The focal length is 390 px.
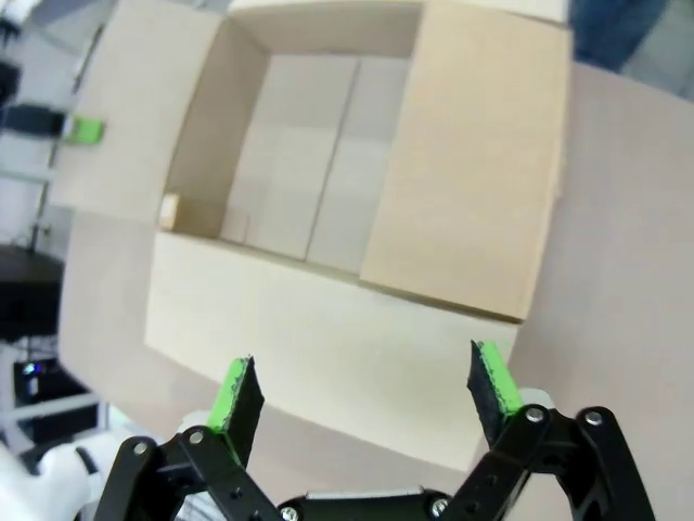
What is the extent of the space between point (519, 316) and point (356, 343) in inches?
4.86

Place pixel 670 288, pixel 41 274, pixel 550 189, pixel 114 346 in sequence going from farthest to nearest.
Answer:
pixel 41 274, pixel 114 346, pixel 670 288, pixel 550 189

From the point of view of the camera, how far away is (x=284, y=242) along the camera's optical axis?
43.6cm

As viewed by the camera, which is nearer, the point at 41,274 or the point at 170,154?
the point at 170,154

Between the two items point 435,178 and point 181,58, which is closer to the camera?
point 435,178

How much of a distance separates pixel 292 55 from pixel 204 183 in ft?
0.65

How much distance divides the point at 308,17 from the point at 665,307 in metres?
0.47

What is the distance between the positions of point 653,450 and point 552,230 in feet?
0.89

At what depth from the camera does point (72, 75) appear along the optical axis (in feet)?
6.40

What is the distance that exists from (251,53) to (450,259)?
34.6 centimetres

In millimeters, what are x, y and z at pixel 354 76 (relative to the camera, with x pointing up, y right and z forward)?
(223, 7, 418)

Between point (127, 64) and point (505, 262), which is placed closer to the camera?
point (505, 262)

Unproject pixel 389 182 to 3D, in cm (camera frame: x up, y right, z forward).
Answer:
(6.2, 3.0, 27.5)

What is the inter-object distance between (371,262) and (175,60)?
294mm

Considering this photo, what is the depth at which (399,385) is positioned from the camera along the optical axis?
0.941 feet

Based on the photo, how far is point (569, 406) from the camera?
335mm

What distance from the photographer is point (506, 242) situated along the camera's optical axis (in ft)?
0.85

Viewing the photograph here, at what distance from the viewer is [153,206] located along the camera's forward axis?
36.4 cm

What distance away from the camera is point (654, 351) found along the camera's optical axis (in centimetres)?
30.6

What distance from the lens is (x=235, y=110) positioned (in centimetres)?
42.7

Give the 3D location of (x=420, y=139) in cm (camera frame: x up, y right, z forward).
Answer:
(9.4, 5.2, 27.1)

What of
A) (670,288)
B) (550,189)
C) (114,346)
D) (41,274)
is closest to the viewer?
(550,189)

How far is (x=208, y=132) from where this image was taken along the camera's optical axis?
15.72 inches
